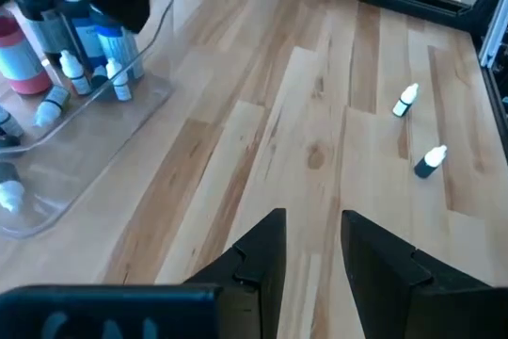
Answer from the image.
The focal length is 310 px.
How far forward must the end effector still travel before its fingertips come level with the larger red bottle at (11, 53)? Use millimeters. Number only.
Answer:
210
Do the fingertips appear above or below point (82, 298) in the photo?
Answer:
above
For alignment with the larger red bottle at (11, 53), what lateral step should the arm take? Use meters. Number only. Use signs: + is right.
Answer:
-0.275
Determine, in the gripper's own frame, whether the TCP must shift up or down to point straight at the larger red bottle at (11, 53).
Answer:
up
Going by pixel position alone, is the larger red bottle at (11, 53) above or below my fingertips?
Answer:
above
